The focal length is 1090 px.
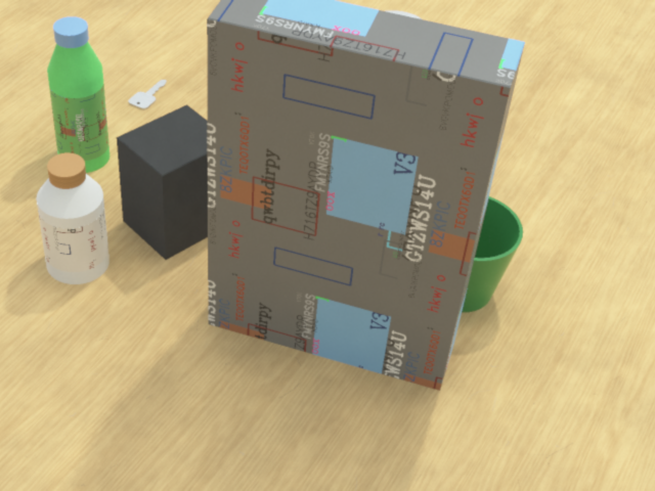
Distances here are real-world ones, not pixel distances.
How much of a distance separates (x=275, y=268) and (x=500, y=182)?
0.320 m

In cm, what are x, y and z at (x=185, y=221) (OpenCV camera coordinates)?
(-12.3, -2.1, 94.8)

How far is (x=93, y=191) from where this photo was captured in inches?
35.04

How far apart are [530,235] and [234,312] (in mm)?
300

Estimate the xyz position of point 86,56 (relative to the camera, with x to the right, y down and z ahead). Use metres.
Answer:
(-0.214, -0.168, 0.962)

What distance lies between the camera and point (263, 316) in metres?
0.882

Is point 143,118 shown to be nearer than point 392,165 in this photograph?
No

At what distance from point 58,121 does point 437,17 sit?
0.490 metres

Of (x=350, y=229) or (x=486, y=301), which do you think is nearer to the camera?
(x=350, y=229)

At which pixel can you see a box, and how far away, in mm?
[349, 177], 758 mm

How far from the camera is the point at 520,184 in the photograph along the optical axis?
1070mm

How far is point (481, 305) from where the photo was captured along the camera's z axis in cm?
94.1

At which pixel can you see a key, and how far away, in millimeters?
[146, 97], 1124 millimeters

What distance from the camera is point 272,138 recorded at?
2.476 feet

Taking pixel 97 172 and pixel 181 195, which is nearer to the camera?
pixel 181 195

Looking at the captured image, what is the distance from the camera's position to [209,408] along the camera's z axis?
0.849m

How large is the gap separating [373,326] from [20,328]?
291 millimetres

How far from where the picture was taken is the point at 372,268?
2.656 feet

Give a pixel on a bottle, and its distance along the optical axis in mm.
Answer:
[78,95], 974 mm

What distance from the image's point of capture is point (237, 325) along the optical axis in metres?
0.899
